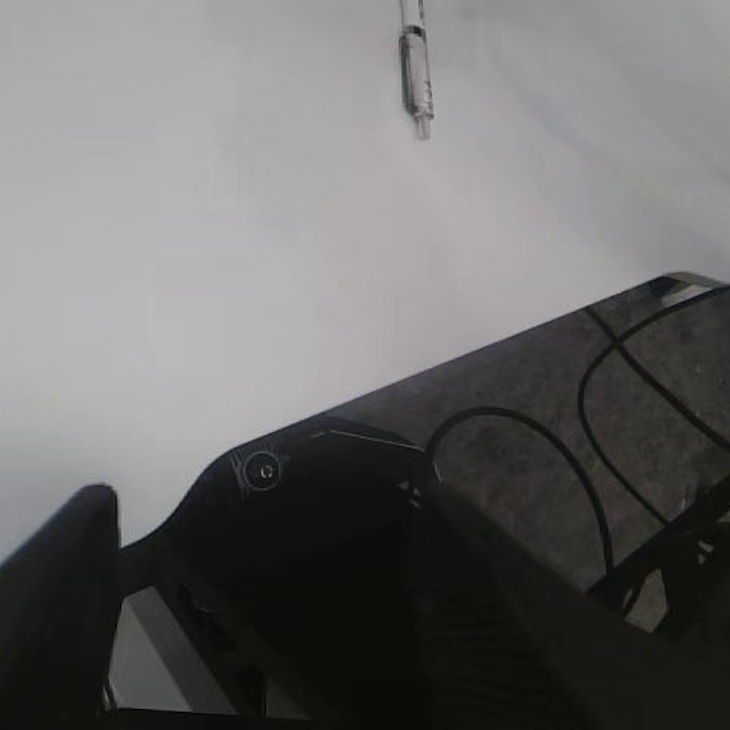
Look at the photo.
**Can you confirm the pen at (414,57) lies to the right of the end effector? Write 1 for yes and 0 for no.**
1

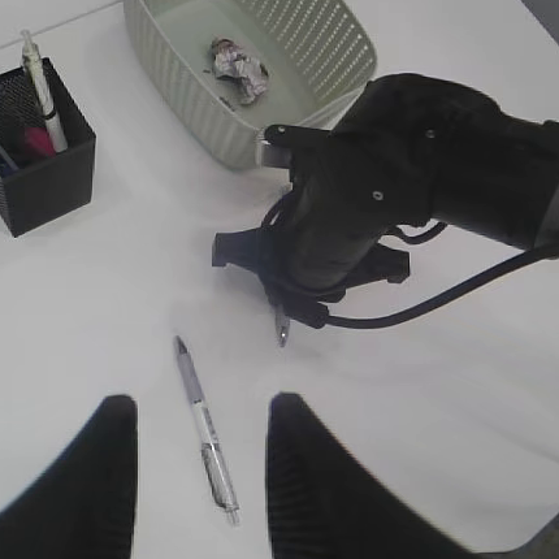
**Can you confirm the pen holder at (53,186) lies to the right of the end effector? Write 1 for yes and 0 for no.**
0

